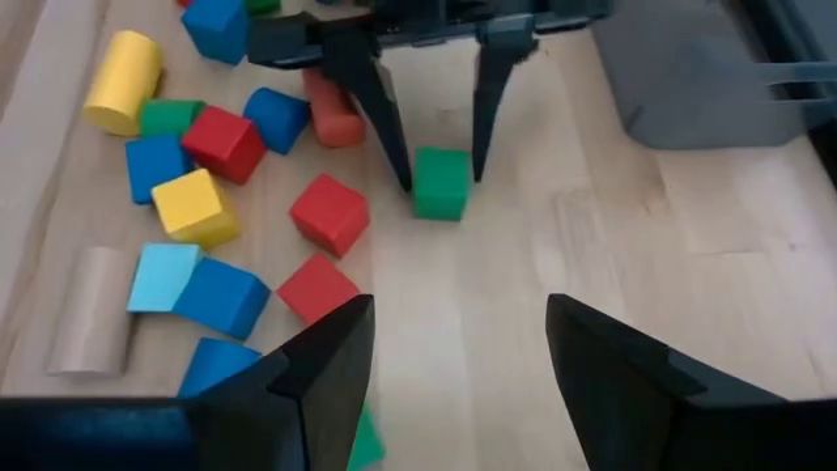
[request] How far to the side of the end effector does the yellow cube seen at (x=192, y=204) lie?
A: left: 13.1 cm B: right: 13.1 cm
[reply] A
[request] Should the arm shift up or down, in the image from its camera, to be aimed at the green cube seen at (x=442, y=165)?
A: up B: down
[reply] A
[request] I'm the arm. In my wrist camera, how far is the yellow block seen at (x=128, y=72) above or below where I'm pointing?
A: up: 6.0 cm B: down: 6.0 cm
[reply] A
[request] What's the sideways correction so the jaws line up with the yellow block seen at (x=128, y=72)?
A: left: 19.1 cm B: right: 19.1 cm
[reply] A
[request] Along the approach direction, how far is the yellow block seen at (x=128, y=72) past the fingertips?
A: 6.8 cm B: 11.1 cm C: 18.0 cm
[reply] C
